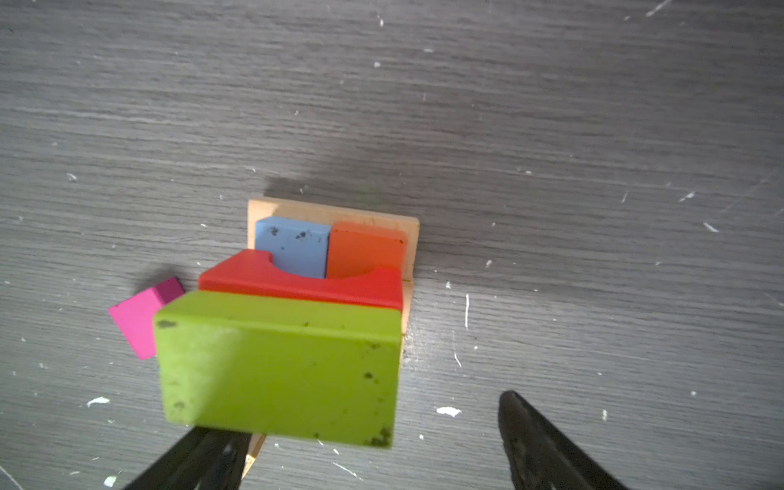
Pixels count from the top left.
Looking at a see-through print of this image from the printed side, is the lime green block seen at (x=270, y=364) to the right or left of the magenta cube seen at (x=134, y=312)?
right
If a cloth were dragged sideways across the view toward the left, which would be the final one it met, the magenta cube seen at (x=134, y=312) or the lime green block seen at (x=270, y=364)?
the magenta cube
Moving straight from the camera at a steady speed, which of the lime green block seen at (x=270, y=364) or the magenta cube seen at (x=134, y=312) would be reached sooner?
the lime green block
